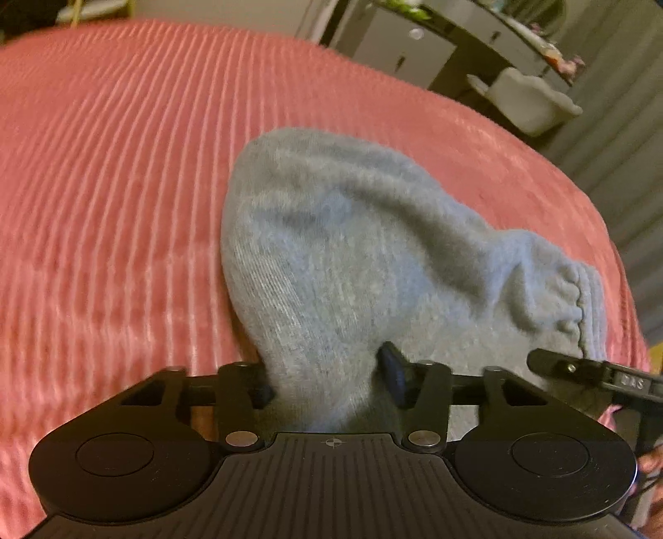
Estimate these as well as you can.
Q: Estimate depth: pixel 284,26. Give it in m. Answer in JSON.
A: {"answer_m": 1.327}
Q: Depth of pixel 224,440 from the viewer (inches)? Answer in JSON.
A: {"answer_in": 2.4}
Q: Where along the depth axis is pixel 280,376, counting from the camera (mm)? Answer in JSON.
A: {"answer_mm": 119}
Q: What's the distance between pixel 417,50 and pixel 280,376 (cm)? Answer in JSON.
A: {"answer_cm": 152.0}
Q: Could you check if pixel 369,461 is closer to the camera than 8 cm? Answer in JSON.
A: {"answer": true}
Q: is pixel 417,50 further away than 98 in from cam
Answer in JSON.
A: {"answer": false}
